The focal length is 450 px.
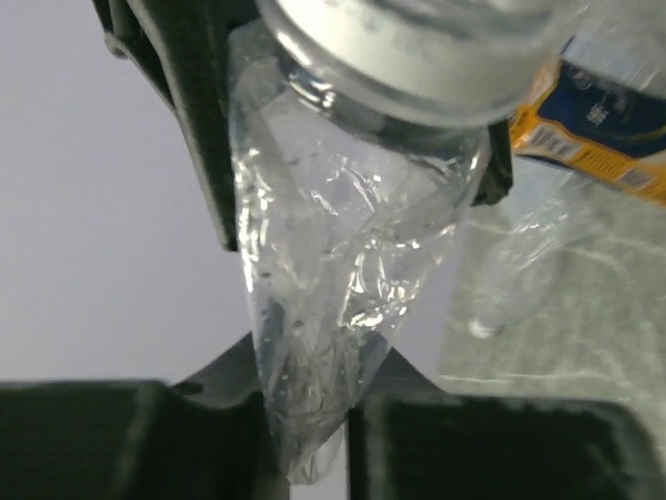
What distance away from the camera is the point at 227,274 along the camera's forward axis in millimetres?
612

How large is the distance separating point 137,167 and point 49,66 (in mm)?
150

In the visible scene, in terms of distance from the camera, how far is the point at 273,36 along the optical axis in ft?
0.216

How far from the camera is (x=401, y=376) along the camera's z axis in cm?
8.3

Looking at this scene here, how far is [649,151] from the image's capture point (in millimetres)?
289

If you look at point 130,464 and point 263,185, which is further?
point 263,185

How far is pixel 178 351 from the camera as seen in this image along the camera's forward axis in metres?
0.605

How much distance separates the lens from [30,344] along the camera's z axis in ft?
1.803

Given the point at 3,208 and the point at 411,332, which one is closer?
the point at 3,208

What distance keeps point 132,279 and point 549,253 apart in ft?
1.657

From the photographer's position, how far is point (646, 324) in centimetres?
34.6

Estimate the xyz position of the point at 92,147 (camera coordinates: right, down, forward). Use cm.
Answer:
(-29.6, -12.6, 55.8)

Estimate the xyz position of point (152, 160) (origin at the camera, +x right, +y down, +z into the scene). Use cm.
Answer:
(-23.0, -11.4, 57.9)

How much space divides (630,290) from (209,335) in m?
0.491

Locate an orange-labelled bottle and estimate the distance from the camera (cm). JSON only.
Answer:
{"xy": [634, 141], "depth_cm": 28.7}

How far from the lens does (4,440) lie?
0.032 m

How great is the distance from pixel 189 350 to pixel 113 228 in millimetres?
186
